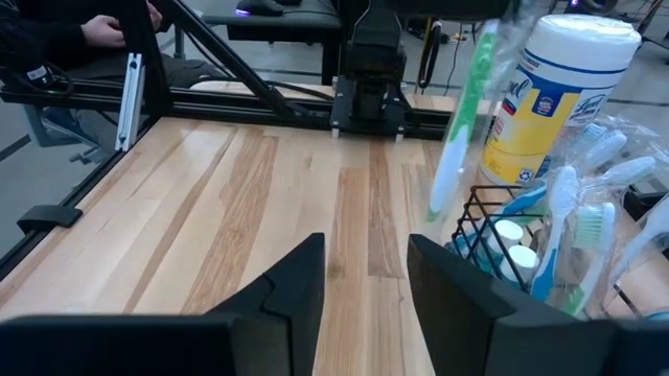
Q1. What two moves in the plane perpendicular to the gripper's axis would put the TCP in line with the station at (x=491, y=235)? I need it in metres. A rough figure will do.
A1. right 0.13 metres, then down 0.08 metres

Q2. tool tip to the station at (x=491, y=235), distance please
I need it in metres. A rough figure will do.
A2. 0.22 metres

